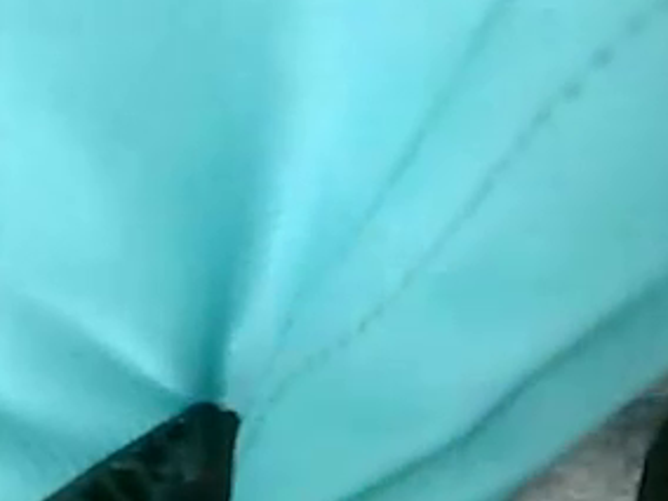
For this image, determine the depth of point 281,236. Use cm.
11.3 centimeters
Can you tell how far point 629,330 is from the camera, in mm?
109 millimeters
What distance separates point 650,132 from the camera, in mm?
99 millimeters
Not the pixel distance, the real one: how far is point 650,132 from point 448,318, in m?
0.026 meters
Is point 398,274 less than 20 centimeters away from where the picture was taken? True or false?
true
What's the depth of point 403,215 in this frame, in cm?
10.8 centimeters
